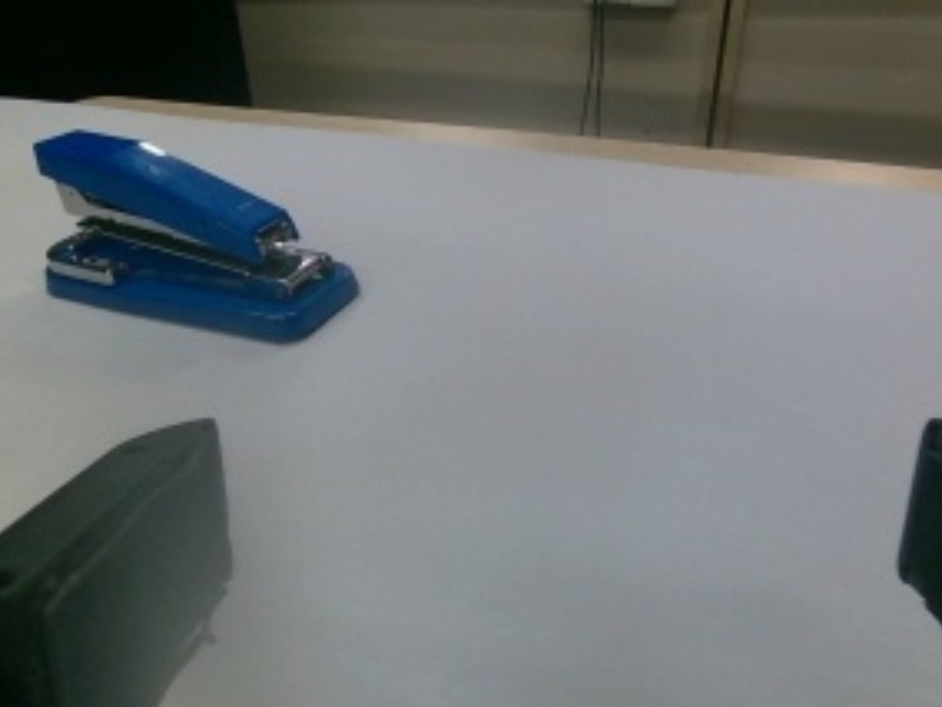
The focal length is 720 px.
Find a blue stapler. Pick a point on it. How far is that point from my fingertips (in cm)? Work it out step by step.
Where the fingertips would meet: pixel (553, 439), depth ≈ 11.2 cm
Blue stapler: pixel (184, 253), depth ≈ 27.7 cm
Forward = object depth − fingertip depth = 27.7 − 11.2 = 16.5 cm
Right of the fingertips ≈ -12.9 cm
Down from the fingertips ≈ -6.2 cm
Distance = √(forward² + right² + down²) = √(16.5² + (-12.9)² + (-6.2)²) = 21.8 cm
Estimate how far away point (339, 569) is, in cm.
18.0
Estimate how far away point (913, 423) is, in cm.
21.3
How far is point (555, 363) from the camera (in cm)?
24.7
